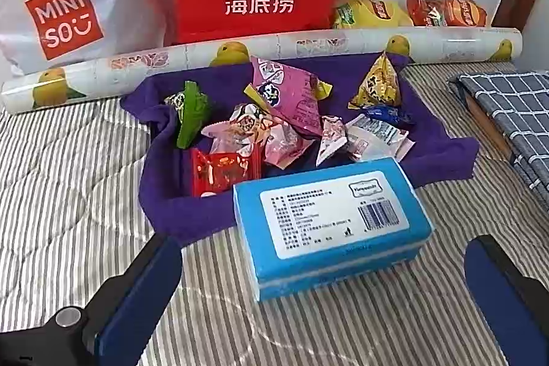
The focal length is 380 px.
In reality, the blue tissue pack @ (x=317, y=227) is 9.5 centimeters wide.
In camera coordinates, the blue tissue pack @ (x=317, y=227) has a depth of 29.0 centimeters.
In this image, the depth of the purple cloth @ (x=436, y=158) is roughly 39.9 centimeters.
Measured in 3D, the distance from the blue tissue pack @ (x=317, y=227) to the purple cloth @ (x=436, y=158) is 17.6 centimeters.
